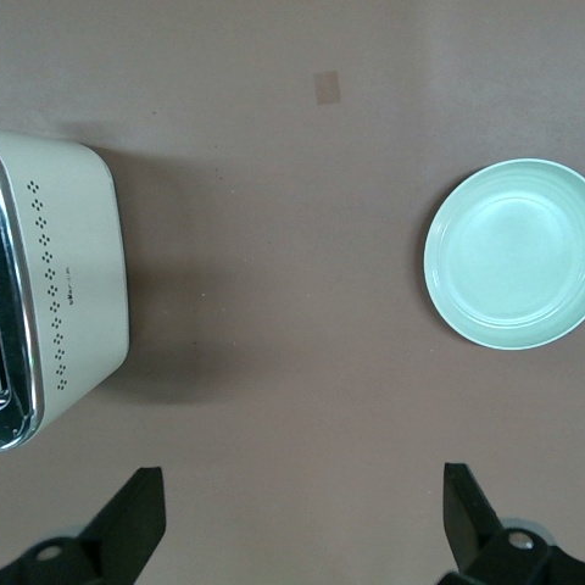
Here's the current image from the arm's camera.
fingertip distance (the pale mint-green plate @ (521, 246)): 411 mm
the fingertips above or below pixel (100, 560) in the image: above
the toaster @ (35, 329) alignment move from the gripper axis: left 215 mm and up 22 mm
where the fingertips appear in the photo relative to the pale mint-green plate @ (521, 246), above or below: below
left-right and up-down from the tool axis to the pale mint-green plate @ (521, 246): right 205 mm and up 86 mm
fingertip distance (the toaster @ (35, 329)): 286 mm
